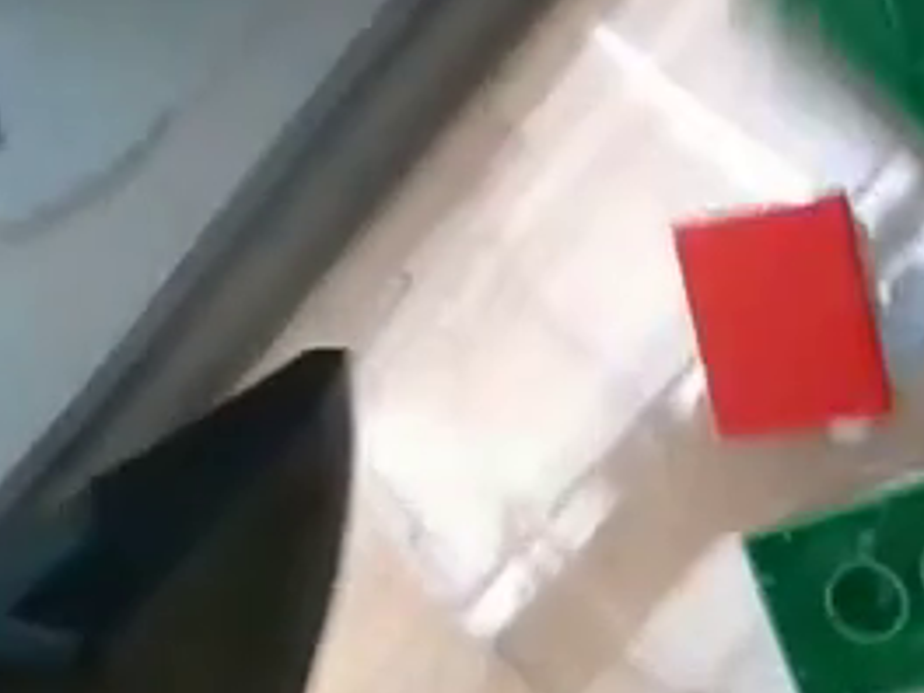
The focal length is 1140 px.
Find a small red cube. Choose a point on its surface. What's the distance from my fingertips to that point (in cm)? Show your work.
Where the fingertips would meet: pixel (653, 419), depth ≈ 11.0 cm
Small red cube: pixel (775, 281), depth ≈ 19.1 cm
Forward = object depth − fingertip depth = 19.1 − 11.0 = 8.1 cm
Right of the fingertips ≈ 2.8 cm
Down from the fingertips ≈ -0.9 cm
Distance = √(forward² + right² + down²) = √(8.1² + 2.8² + (-0.9)²) = 8.6 cm
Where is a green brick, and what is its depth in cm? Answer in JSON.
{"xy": [869, 572], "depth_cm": 18.0}
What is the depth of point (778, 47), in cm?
22.1
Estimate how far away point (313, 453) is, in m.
0.091
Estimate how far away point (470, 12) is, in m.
0.227
